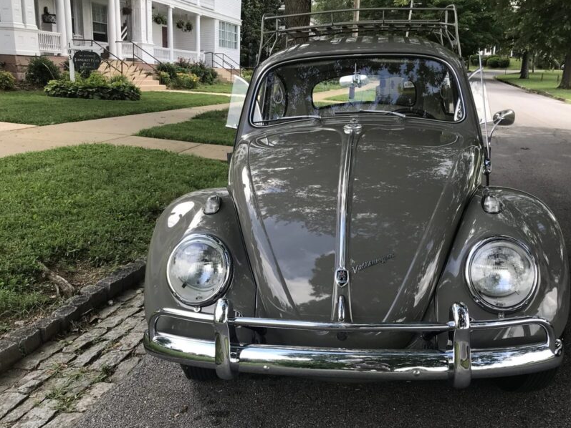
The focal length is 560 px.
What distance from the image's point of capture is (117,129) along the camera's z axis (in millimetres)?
10296

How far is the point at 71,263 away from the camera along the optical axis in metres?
4.28

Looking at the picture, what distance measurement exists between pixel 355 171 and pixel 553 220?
3.38 feet

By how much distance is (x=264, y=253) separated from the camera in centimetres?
260

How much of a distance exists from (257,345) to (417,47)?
2.63 meters

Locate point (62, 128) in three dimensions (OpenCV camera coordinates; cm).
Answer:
(-399, -153, 1007)

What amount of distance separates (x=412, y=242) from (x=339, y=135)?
1030mm

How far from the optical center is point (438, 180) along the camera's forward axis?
9.35 ft

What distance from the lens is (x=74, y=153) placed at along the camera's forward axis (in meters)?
7.50

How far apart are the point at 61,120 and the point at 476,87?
29.5ft

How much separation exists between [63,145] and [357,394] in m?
6.84

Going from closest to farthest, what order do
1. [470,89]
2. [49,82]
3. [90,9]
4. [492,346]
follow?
1. [492,346]
2. [470,89]
3. [49,82]
4. [90,9]

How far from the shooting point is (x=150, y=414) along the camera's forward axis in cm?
276

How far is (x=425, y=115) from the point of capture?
3.83 meters

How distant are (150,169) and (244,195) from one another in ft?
14.2

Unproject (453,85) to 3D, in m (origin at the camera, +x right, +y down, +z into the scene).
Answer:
(1.16, -0.89, 3.85)

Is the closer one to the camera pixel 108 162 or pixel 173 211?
pixel 173 211

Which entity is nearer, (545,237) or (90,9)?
(545,237)

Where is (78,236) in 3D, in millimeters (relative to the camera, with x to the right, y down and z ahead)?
(-1710, 188, 4622)

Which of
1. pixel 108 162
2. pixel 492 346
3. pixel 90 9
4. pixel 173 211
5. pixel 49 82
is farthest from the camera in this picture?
pixel 90 9

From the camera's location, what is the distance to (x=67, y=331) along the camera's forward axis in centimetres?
359

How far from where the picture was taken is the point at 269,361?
2.20m

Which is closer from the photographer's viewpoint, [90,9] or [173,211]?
[173,211]
